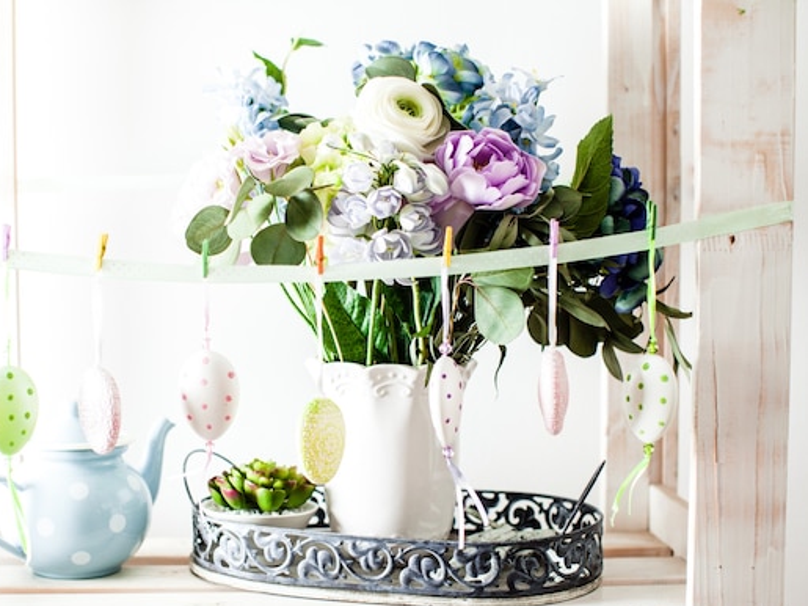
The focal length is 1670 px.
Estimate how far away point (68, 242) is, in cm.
174.7
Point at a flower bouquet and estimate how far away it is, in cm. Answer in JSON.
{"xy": [421, 204], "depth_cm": 137.6}
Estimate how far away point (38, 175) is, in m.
1.747
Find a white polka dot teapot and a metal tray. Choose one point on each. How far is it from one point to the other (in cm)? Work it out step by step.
White polka dot teapot: pixel (74, 504), depth ~ 148.5 cm
Metal tray: pixel (414, 559), depth ~ 141.1 cm
Offset in the image plane ~ 30.2 cm
Depth offset = 148.5 - 141.1 = 7.4 cm
Total distance = sqrt(offset in the image plane**2 + depth offset**2) = sqrt(30.2**2 + 7.4**2) = 31.1 cm
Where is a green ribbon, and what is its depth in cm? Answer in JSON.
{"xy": [305, 272], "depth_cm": 137.2}
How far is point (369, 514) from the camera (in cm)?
147.1
